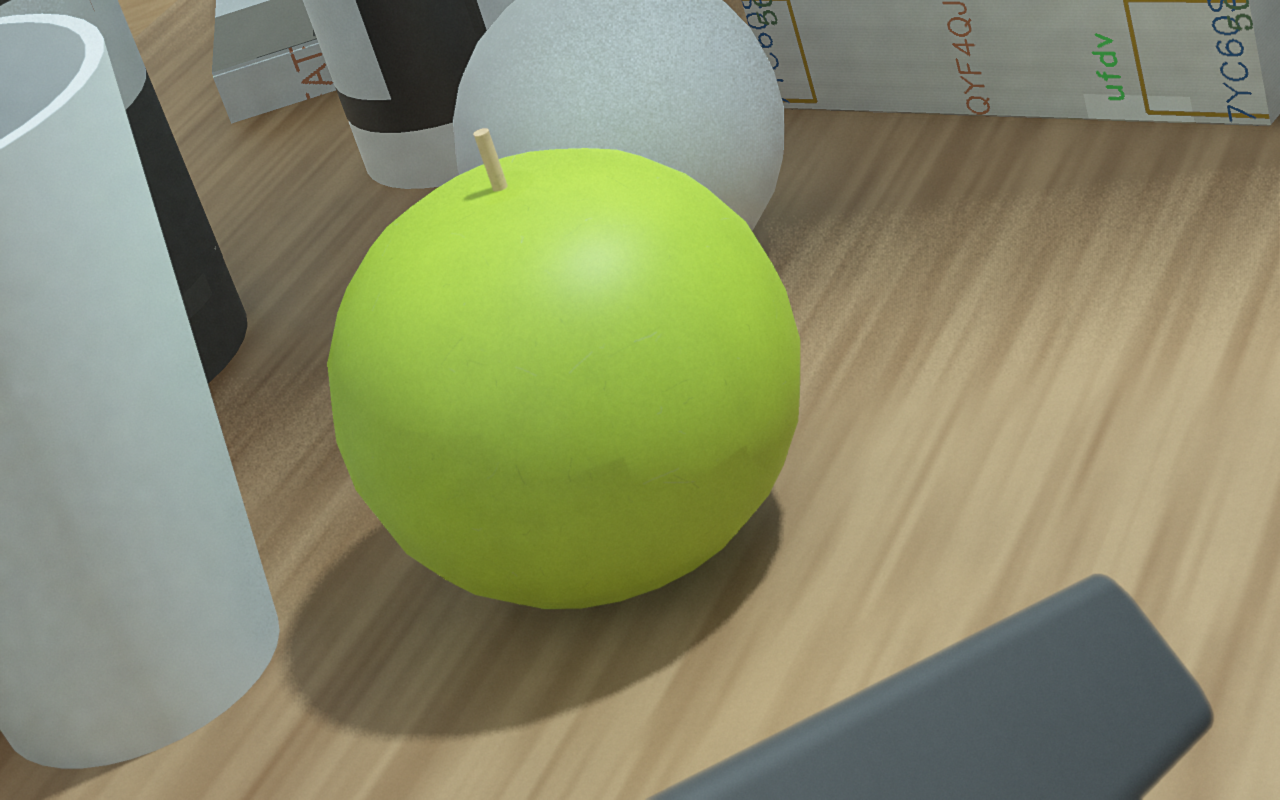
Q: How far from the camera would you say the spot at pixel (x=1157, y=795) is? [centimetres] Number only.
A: 36.2
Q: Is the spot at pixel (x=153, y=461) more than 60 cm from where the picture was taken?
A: No
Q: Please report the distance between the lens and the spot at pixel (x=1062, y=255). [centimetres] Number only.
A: 49.8
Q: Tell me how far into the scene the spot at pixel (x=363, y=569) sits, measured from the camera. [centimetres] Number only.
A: 47.2
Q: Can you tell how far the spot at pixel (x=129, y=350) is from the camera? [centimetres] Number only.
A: 41.2
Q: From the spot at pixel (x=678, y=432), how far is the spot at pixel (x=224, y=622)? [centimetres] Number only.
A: 9.2
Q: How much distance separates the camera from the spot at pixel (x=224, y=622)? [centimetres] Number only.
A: 44.1
